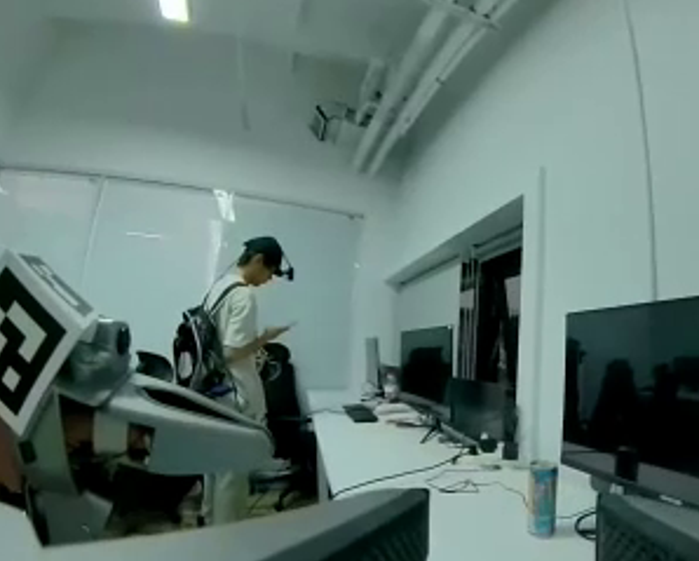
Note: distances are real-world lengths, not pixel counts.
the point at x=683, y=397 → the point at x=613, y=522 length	0.53 m
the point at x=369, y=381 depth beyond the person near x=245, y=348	1.29 m
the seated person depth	Seated person not found
